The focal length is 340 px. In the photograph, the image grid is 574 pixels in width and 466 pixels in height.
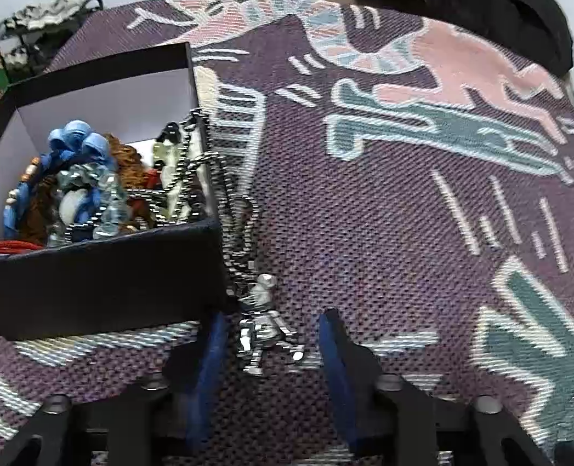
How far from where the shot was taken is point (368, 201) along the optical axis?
6.77 inches

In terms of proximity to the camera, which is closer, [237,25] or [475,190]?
[475,190]

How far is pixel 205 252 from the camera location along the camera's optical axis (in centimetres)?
8.8

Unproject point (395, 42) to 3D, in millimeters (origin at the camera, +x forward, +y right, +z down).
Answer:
(286, 110, -188)

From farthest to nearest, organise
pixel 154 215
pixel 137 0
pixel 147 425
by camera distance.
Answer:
1. pixel 137 0
2. pixel 154 215
3. pixel 147 425

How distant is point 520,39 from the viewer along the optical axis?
38.1cm

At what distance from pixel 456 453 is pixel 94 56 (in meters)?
0.357

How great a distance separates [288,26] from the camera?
28.6 cm

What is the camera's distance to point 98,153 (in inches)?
4.94

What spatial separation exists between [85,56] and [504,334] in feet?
1.225

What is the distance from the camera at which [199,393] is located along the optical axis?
0.076m

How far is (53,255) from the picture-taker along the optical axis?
0.072 m

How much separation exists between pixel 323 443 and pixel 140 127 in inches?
6.68

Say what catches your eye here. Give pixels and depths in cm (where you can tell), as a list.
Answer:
- silver figure pendant [265,327]: 12.5 cm
- silver chain [234,206]
- black box [75,283]: 8.4 cm

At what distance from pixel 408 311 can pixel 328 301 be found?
0.036 metres

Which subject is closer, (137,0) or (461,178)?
(461,178)

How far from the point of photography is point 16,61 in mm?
1168

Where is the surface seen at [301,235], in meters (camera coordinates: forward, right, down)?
(0.155, 0.007, 0.001)
